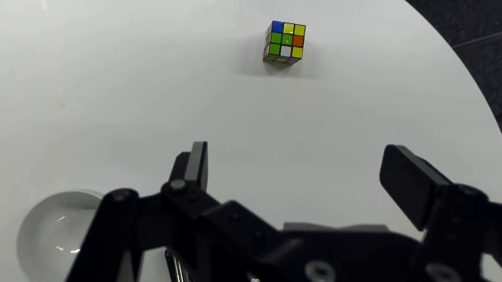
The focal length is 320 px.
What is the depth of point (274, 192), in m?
0.540
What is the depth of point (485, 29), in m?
1.352
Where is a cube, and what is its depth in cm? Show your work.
Position in the image: (284, 40)
Edge pixels: (265, 40), (303, 46)
Size in pixels = sqrt((303 - 265)^2 + (46 - 40)^2) = 38 px
True size ≈ 5.9 cm
Distance = focal length * true size / size in pixels = 320 * 5.9 / 38 = 49.7 cm
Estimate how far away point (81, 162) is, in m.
0.523
